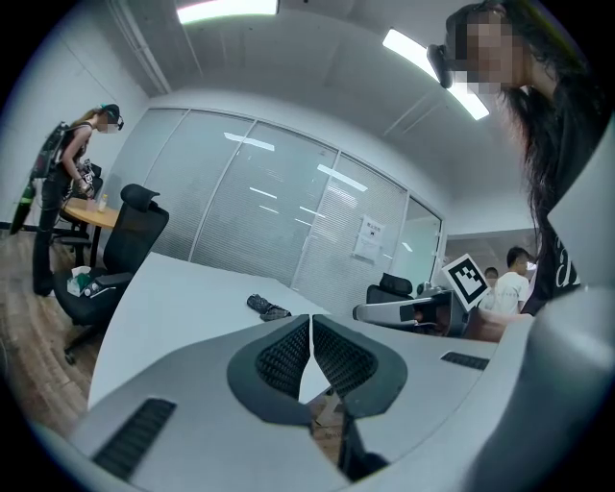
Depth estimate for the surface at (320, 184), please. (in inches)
57.6in

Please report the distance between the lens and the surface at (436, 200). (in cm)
183.0cm

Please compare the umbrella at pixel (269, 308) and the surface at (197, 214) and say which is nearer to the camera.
the umbrella at pixel (269, 308)

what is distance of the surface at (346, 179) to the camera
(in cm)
151.9cm

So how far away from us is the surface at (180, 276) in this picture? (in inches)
21.3in

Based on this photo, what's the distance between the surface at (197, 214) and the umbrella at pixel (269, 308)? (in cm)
128.9cm

